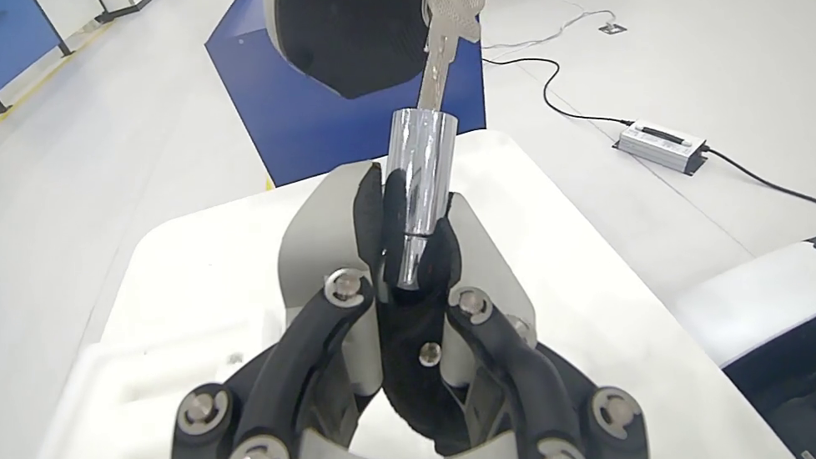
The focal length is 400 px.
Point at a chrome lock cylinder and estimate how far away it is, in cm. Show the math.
Pixel: (420, 173)
Opposite edges: (403, 288), (426, 109)
Size in the image = sqrt((426 - 403)^2 + (288 - 109)^2) = 180 px
True size: about 5.0 cm
Depth = focal length * true size / size in the image = 400 * 5.0 / 180 = 11.1 cm
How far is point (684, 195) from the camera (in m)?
1.295
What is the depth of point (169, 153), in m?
2.072
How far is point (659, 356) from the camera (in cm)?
34.1
